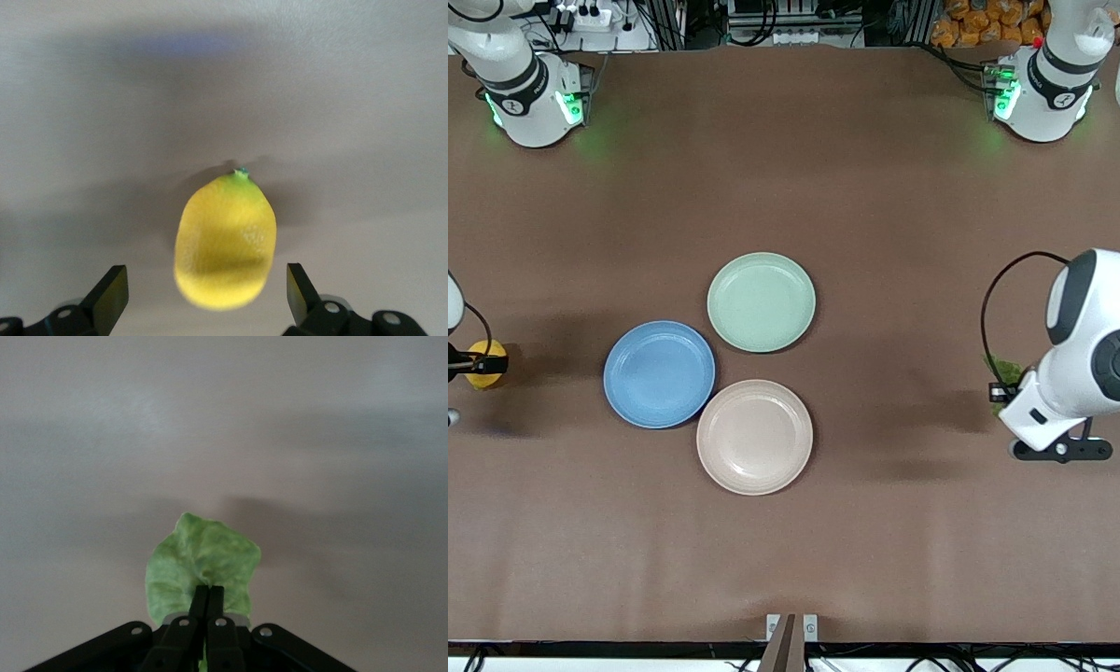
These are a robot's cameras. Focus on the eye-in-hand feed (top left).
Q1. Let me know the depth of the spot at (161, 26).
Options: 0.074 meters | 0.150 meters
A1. 0.150 meters

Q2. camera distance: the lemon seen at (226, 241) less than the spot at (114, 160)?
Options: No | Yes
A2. Yes

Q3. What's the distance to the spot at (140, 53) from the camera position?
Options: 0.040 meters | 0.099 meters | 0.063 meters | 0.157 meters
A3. 0.157 meters

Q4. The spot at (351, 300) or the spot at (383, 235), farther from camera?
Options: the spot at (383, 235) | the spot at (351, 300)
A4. the spot at (351, 300)

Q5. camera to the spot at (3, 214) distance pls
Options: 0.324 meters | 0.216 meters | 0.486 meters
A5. 0.216 meters

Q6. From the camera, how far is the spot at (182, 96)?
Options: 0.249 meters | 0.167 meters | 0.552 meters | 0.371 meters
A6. 0.167 meters

